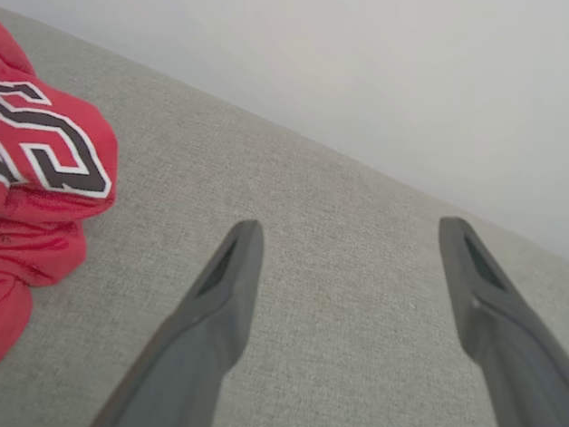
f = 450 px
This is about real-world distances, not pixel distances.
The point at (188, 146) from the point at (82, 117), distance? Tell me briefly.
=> Just about 13.4 cm.
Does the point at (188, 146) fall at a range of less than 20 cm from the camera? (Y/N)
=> N
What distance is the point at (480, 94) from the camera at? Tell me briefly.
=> Approximately 52.6 cm.
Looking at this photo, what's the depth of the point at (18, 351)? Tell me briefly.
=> The camera is 20.2 cm from the point at (18, 351).
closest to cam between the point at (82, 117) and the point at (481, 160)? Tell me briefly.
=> The point at (82, 117).
